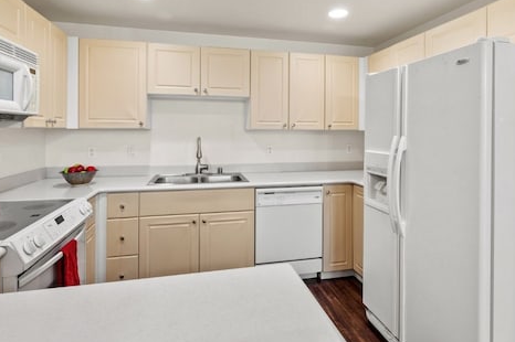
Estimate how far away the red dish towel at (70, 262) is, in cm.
155.2
